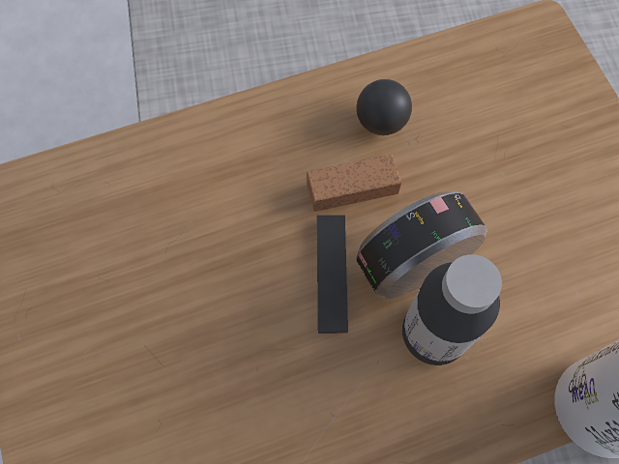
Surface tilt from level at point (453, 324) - 66°
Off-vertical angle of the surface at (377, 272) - 21°
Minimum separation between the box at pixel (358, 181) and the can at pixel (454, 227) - 3.7 cm
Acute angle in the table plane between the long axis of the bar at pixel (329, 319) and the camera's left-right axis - 90°
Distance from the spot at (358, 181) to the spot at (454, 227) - 10.4 cm
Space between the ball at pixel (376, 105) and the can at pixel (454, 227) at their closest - 7.8 cm
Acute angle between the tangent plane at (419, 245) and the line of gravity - 71°
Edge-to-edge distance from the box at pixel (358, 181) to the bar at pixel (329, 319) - 0.6 cm
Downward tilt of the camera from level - 68°
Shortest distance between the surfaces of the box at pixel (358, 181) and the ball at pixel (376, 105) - 1.9 cm
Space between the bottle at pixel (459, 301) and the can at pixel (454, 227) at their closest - 0.8 cm
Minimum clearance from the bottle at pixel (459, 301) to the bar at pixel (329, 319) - 3.8 cm
